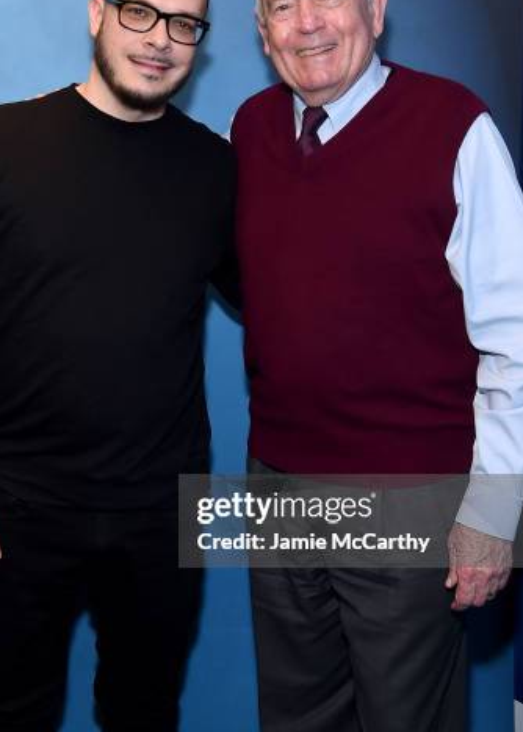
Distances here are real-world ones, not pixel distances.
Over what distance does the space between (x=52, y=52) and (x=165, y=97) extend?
1.56ft

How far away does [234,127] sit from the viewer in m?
2.22

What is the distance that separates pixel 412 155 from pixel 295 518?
69cm

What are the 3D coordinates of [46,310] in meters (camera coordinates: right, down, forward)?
(-0.38, -0.10, 1.95)

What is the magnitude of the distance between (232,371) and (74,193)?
0.74m

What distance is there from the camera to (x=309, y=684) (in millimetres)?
2110

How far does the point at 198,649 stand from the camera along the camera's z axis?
8.63 ft

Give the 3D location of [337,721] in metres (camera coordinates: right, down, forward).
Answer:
(0.15, 0.69, 2.14)

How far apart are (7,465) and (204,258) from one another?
0.53 metres

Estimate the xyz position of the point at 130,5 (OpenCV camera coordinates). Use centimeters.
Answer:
(-23, -65, 196)

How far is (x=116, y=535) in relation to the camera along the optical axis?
202 cm

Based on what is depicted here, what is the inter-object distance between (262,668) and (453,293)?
0.82m

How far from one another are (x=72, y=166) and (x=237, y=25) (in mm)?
671

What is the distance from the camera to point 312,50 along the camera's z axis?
1.94 metres

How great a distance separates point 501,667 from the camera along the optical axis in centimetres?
277

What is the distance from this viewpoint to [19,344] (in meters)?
1.97

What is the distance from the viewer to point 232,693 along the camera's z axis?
267 centimetres

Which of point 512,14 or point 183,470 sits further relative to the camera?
point 512,14

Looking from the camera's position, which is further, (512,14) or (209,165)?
(512,14)

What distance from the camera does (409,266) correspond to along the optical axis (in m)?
1.90

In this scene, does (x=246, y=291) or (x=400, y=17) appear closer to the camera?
(x=246, y=291)
